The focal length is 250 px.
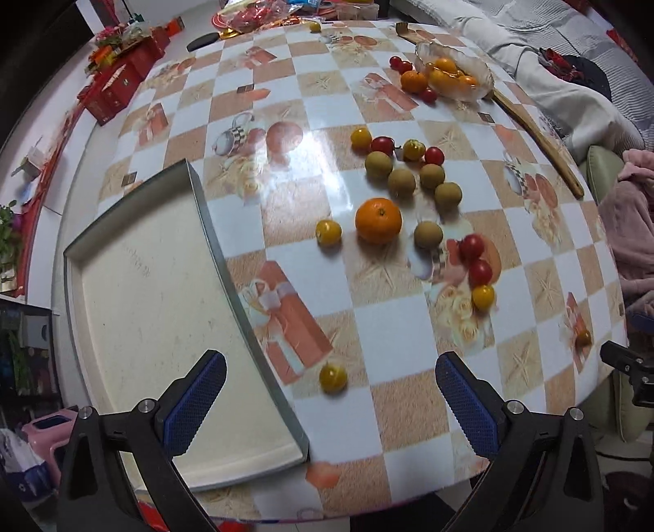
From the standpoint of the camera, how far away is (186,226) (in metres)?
0.222

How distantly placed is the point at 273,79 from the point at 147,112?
22.6 centimetres

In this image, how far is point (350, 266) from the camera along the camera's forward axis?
8.50 inches

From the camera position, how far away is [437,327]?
0.204 m

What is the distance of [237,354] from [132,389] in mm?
136

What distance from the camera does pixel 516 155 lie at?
24.5 cm

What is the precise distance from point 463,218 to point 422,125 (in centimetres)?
13.0

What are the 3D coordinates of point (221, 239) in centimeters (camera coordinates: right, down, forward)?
(-10.3, -3.8, 22.2)

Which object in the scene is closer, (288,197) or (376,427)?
(376,427)

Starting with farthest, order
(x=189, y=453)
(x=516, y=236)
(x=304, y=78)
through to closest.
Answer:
(x=304, y=78)
(x=516, y=236)
(x=189, y=453)

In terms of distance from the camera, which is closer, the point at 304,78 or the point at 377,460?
the point at 377,460

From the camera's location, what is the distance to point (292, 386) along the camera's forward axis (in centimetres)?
19.5

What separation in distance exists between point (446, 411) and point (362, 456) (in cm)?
8.5

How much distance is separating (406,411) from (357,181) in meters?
0.217

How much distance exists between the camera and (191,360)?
0.193 meters

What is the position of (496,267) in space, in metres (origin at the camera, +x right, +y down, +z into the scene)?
(0.168, -0.012, 0.214)

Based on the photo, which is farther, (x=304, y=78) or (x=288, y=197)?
(x=304, y=78)

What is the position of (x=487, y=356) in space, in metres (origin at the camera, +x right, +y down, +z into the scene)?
(0.148, 0.072, 0.196)

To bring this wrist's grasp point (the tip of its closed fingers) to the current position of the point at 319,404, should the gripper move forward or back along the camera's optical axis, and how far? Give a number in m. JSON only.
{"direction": "forward", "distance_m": 0.062}

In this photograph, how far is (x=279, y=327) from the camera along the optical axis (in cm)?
20.6

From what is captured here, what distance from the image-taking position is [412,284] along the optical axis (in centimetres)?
21.2

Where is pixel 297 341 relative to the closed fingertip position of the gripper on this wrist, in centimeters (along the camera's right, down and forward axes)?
(-2.7, 1.6, 7.3)

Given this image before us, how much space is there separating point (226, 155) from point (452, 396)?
297mm

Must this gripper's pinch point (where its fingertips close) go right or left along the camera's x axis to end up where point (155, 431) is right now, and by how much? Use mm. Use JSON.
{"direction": "left", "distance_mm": 53}

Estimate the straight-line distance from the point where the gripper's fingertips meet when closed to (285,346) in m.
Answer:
0.083

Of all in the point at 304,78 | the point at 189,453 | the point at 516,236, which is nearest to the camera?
the point at 189,453

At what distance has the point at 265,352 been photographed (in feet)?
0.659
